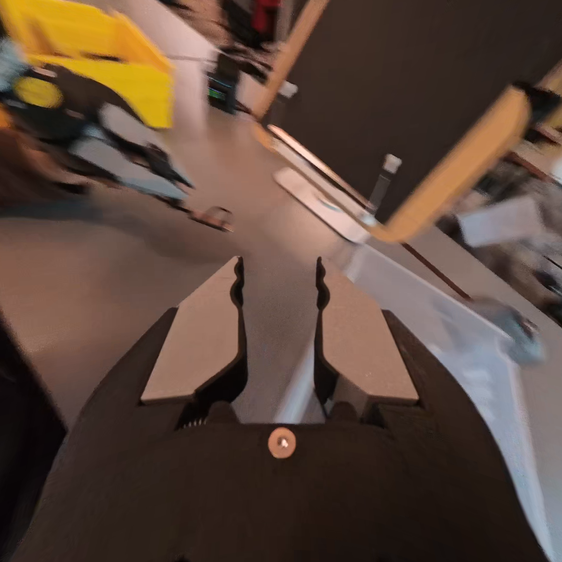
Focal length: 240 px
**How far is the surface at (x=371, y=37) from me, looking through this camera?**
about 34cm

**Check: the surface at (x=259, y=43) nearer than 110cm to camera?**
no

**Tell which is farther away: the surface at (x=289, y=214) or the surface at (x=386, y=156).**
the surface at (x=289, y=214)

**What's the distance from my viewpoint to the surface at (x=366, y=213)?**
about 36cm

